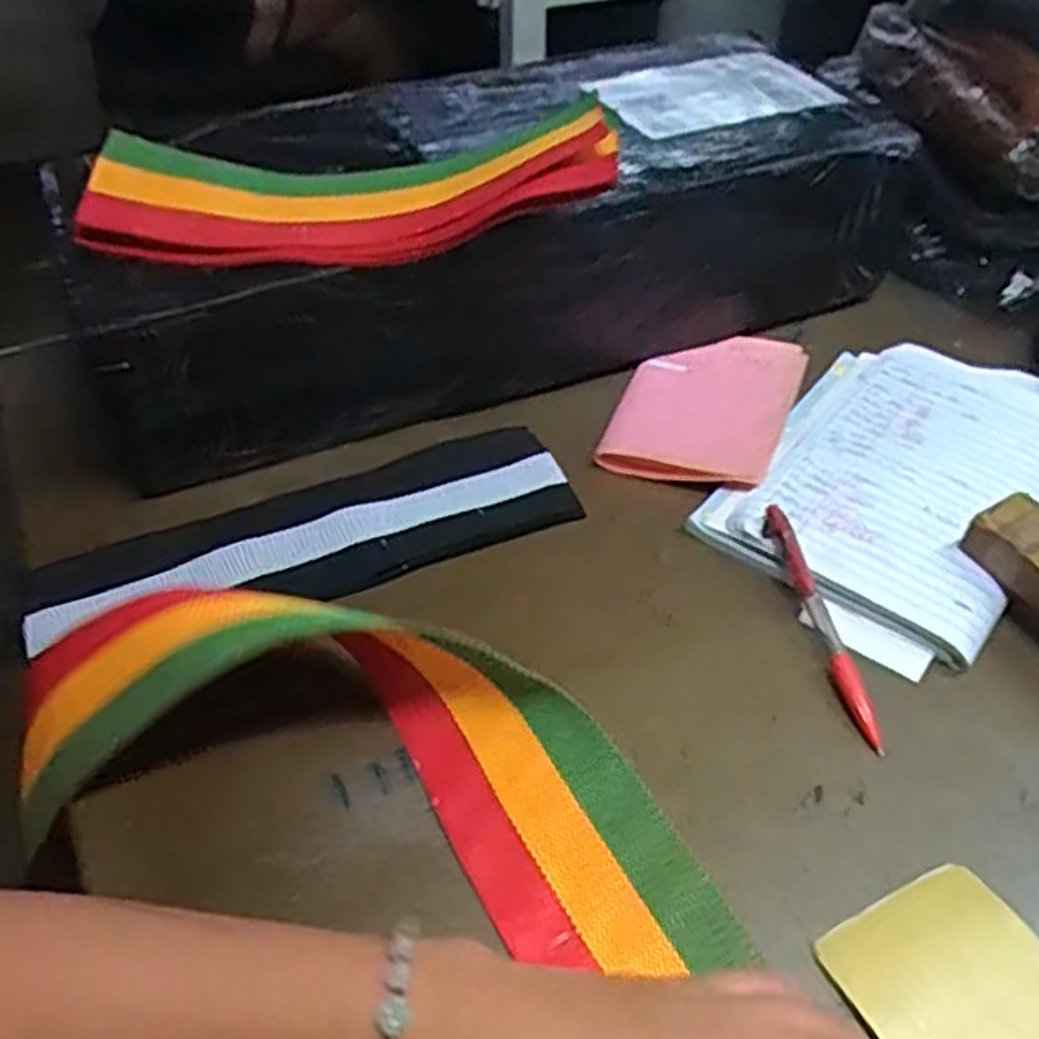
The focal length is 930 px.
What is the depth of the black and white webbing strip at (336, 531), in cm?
49.5
